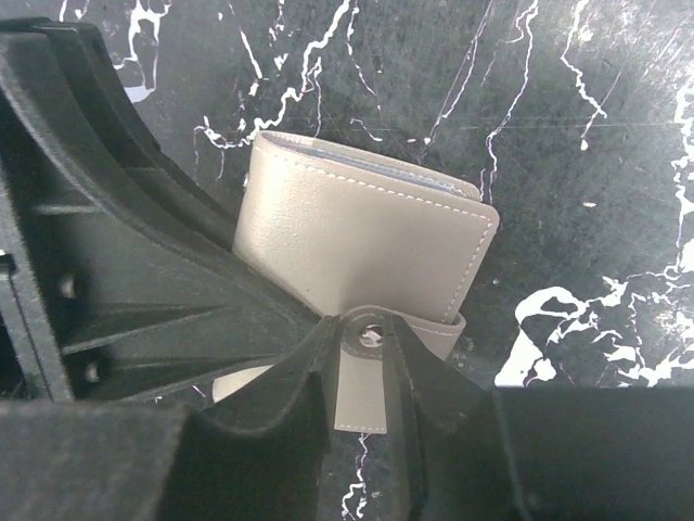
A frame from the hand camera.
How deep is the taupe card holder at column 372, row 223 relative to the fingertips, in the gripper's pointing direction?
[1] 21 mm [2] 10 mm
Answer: 1
